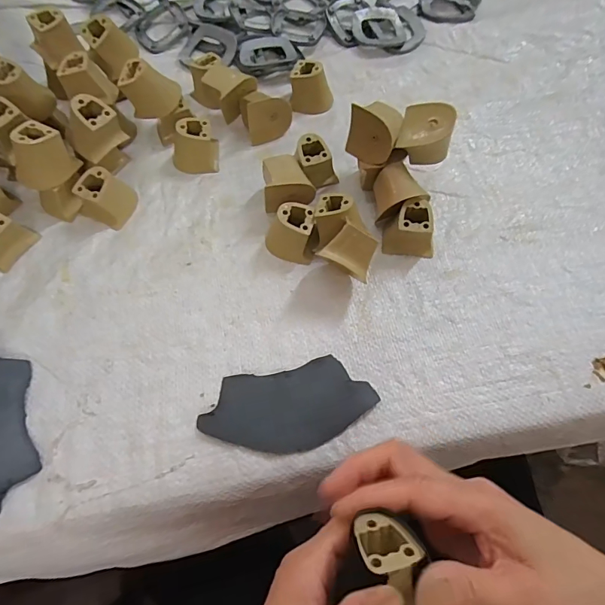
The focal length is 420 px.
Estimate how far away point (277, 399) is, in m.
0.31
